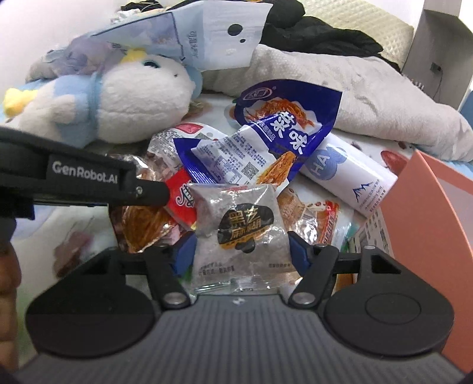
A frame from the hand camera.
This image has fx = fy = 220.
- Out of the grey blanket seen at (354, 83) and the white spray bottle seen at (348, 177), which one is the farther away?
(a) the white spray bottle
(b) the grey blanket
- (b)
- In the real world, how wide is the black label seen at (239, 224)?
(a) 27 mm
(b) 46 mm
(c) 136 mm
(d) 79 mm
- (a)
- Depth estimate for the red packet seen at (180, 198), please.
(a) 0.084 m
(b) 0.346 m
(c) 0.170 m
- (c)
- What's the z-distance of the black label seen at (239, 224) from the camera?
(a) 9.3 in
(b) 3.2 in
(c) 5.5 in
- (c)
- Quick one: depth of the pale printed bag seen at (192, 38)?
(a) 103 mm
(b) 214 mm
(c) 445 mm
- (b)
